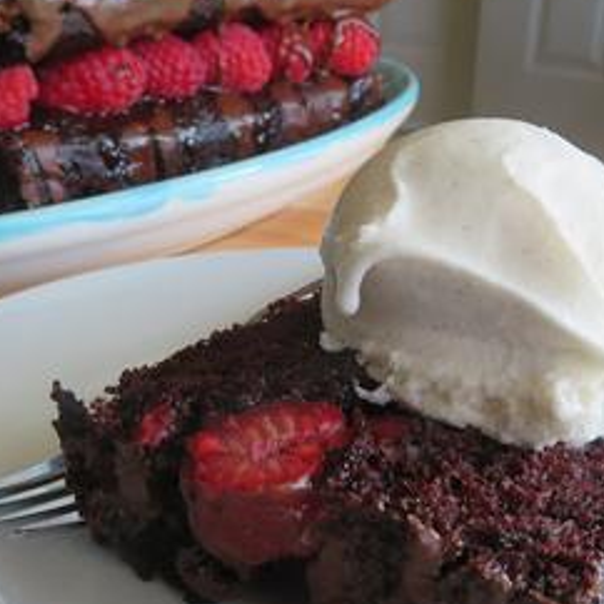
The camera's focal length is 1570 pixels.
Roughly how far is the point at (153,415) from the whole chocolate cake near (83,38) in the actual scene, in inches?
7

Which is closer: the point at (165,305), the whole chocolate cake near (83,38)?
point at (165,305)

how far away is the vanilla ice cream scoop near (502,285) from the camera in this shot
(in inches)
10

In the actual world, the raspberry near (258,480) is how far from the vanilla ice cream scoop near (502,285), in inches?
2

The point at (492,455) is how far from the camera, in inches?
10

